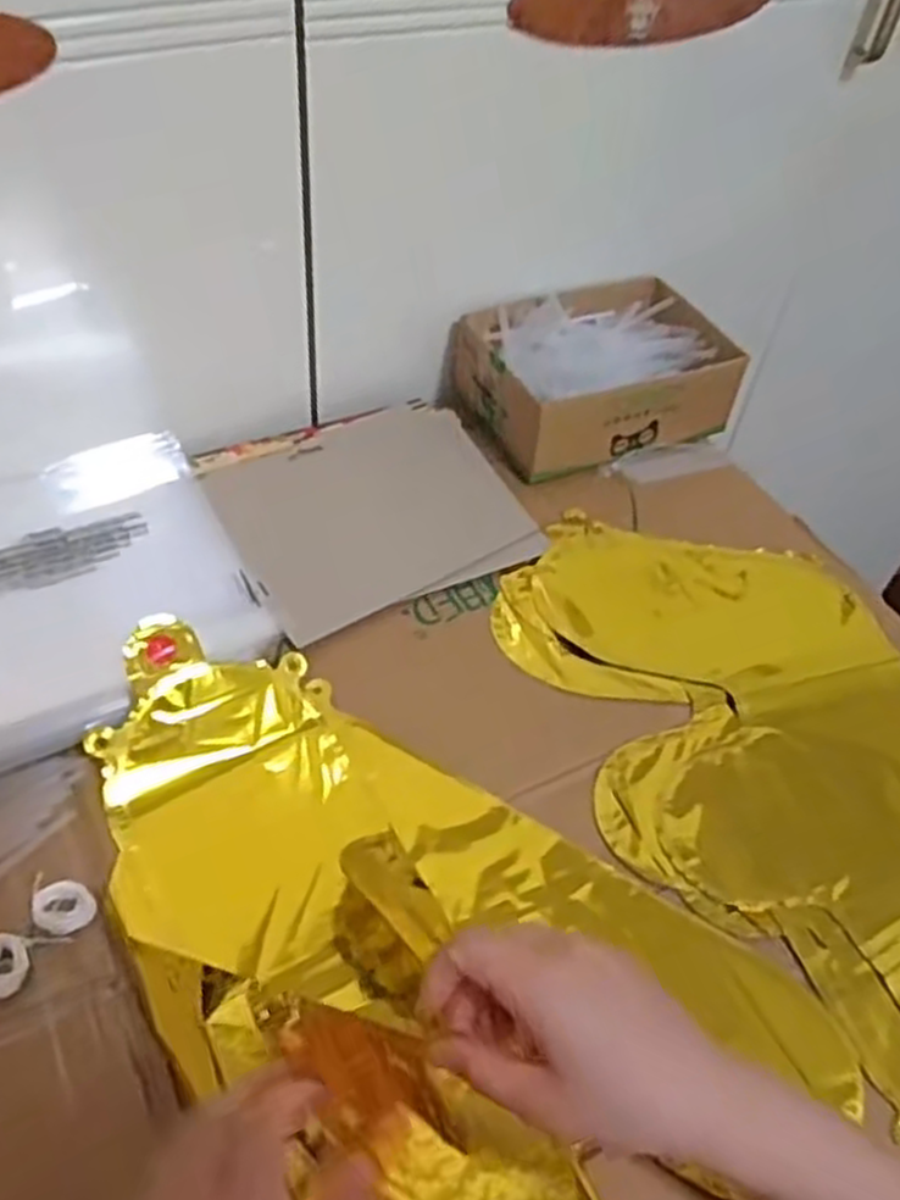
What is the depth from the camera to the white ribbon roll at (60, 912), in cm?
45.5
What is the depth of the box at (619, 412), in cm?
71.3
